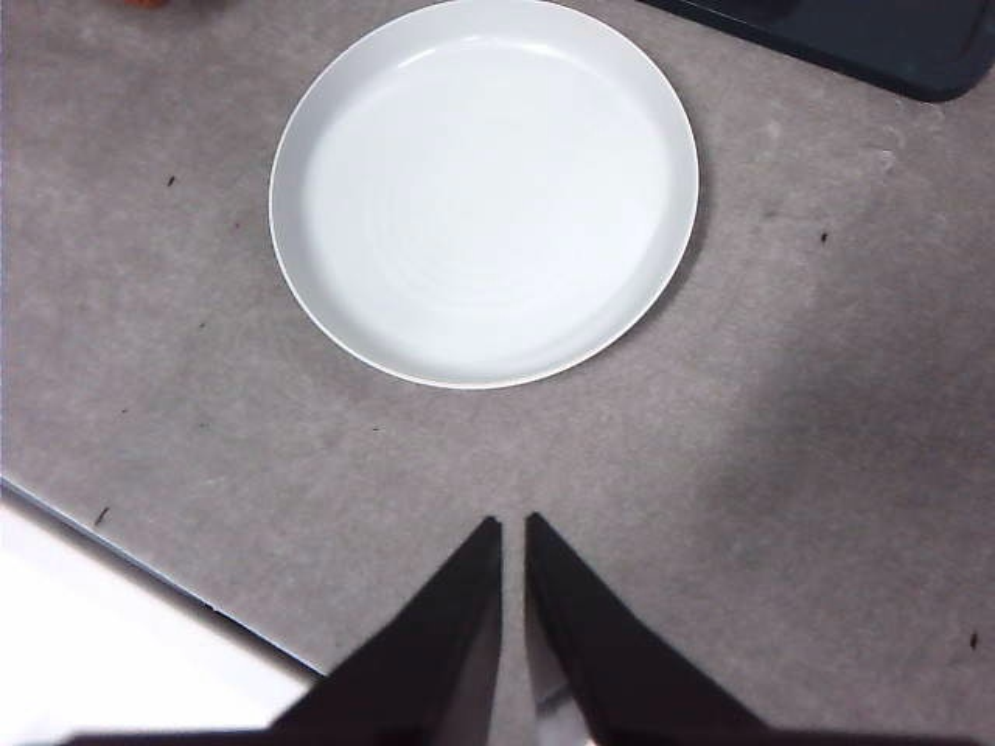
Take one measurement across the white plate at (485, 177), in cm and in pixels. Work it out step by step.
True size ~ 18.6 cm
Edges: (271, 194), (697, 194)
Size in pixels = 697 - 271 = 426 px
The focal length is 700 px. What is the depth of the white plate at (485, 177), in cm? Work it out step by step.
Depth = focal length * true size / size in pixels = 700 * 18.6 / 426 = 30.6 cm
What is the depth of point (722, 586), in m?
0.270
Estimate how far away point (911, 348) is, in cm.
28.6
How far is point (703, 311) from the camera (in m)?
0.298
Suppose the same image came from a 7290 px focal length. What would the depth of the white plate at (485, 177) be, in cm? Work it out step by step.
Depth = focal length * true size / size in pixels = 7290 * 18.6 / 426 = 318.3 cm
